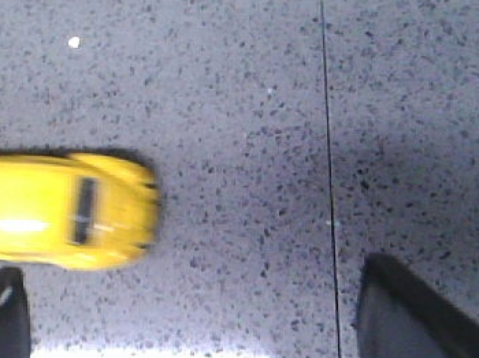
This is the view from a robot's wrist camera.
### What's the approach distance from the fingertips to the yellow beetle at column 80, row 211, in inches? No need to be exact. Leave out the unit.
5

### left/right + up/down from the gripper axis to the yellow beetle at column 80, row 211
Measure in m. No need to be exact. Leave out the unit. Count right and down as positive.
-0.05, 0.05

